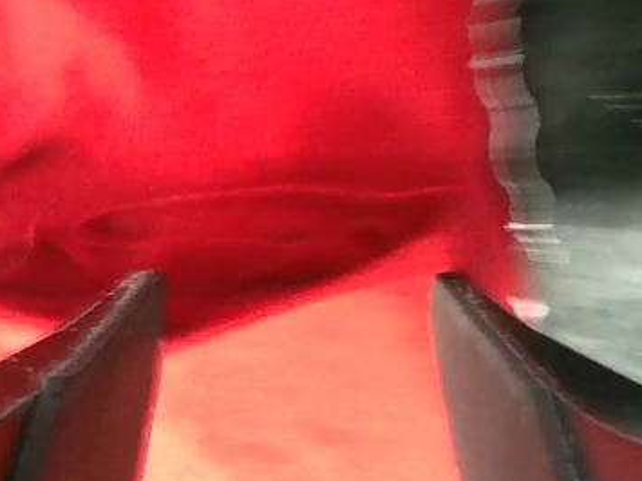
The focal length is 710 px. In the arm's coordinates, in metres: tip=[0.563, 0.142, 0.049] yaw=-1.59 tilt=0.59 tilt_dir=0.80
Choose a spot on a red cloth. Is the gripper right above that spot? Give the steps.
Red cloth: pixel (118, 13)
Where the gripper would land: (342, 231)
Offset right in the picture: about -0.061 m
Offset up in the picture: about 0.046 m
Picture right, in the arm's axes = (cos(yaw), sin(yaw)) = (cos(-1.59), sin(-1.59)) = (-0.019, -1.000)
Picture up, in the arm's axes = (-sin(yaw), cos(yaw)) = (1.000, -0.019)
Move = offset right * picture right + offset up * picture up = -0.061 * (-0.019, -1.000) + 0.046 * (1.000, -0.019) = (0.047, 0.060) m
New position = tip + move = (0.563, 0.142) + (0.047, 0.060) = (0.610, 0.202) m
Distance to move = sqrt(0.047^2 + 0.060^2) = 0.076 m
Lined up (within 0.02 m)? 0.076 >= 0.02, so no
